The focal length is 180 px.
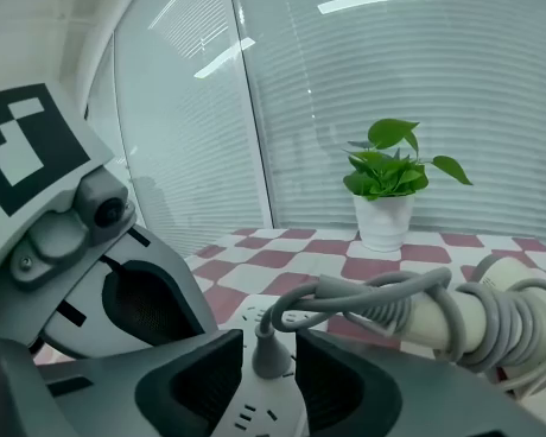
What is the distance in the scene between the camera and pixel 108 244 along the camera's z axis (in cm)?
8.3

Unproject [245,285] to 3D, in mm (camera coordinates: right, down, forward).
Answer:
(-43, 102, 259)

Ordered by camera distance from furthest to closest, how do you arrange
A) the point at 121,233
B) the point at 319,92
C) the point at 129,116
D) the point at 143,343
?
the point at 129,116, the point at 319,92, the point at 121,233, the point at 143,343

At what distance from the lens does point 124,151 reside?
1.04 meters

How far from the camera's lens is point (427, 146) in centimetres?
31.6

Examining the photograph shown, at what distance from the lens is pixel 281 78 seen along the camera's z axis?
0.44 metres

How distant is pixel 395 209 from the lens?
0.24m

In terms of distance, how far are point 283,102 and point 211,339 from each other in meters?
0.54

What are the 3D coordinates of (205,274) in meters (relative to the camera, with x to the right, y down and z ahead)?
(-0.127, 0.104, 0.314)

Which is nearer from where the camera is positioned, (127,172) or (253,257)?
(253,257)

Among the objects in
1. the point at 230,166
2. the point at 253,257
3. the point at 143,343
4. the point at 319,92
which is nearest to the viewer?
the point at 143,343

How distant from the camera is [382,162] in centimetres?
26.0

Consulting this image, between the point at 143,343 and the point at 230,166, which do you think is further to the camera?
the point at 230,166

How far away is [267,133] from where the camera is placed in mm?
513

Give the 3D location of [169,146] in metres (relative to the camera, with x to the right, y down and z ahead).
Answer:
(-0.480, -0.344, 0.755)

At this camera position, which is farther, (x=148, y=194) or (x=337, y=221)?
(x=148, y=194)

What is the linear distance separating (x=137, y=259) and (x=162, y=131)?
2.998 feet

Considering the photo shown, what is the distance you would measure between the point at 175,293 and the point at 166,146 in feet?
2.90

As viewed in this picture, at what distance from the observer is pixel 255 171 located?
547 mm

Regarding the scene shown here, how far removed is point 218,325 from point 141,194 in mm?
1235

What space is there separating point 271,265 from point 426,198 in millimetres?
388

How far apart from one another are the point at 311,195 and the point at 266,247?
21.3 cm

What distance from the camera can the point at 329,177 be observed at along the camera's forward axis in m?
0.47
